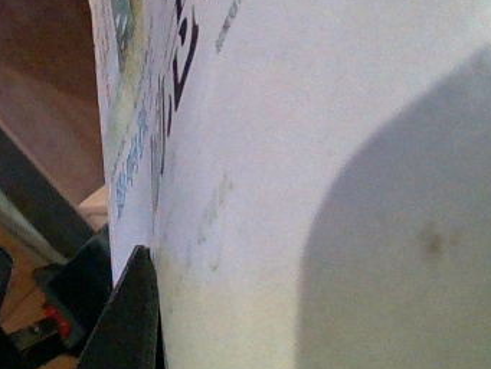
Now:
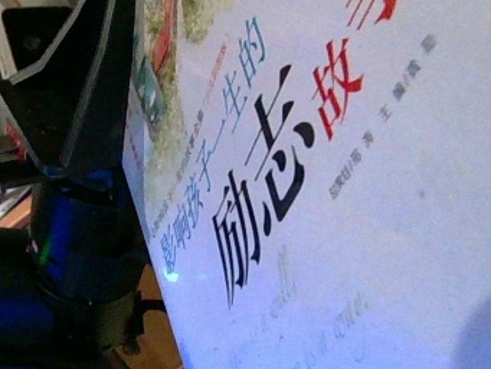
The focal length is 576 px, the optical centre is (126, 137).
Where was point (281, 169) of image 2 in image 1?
moved
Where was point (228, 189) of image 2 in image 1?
moved
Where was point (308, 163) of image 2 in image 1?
moved
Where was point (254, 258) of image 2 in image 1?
moved
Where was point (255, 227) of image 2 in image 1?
moved
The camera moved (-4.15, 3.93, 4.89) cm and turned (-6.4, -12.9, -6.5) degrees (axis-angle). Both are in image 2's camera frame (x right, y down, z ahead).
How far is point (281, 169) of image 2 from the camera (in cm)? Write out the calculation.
In image 1: it moved, so can't triangulate
Depth ≈ 11.9 cm
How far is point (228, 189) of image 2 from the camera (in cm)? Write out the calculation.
In image 1: it moved, so can't triangulate
Depth ≈ 14.2 cm
